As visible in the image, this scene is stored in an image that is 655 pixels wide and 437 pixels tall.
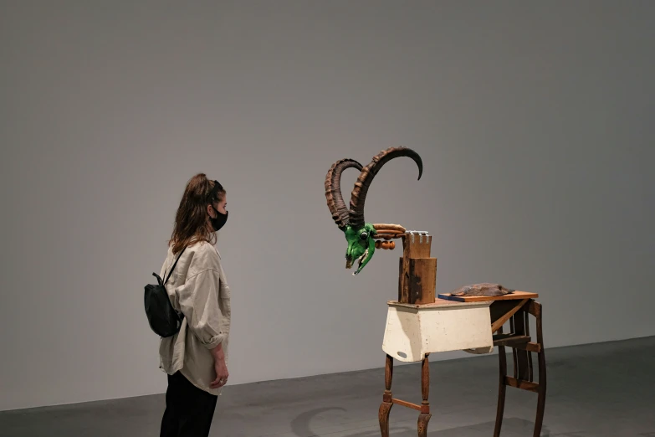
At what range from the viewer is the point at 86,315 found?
18.9 feet

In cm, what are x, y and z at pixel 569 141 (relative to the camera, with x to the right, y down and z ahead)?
(307, -97, 864)

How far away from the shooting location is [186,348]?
3.46m

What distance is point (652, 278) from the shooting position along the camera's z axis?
941cm

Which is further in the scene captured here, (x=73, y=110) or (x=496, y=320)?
(x=73, y=110)

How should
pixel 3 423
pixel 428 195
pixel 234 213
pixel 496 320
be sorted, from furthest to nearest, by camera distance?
1. pixel 428 195
2. pixel 234 213
3. pixel 3 423
4. pixel 496 320

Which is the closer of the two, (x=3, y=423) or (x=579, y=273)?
(x=3, y=423)

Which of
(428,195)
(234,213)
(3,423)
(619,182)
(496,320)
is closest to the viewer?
(496,320)

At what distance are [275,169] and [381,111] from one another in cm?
141

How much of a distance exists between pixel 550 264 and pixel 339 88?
3.58 meters

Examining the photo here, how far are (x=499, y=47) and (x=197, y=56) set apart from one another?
12.3ft

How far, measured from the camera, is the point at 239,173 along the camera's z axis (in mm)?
6434

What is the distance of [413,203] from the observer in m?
7.45

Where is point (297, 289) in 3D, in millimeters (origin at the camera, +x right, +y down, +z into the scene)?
(-298, 700, 6734)

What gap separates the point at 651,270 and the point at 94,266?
7.40 m

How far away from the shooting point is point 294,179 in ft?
22.0

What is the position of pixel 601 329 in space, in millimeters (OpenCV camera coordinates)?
(3578, 1450, 8898)

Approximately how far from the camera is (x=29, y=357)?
5547mm

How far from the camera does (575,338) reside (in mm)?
8664

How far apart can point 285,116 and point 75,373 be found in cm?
303

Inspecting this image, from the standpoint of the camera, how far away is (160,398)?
5.84m

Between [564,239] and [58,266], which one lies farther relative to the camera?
[564,239]

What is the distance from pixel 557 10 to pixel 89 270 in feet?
21.1
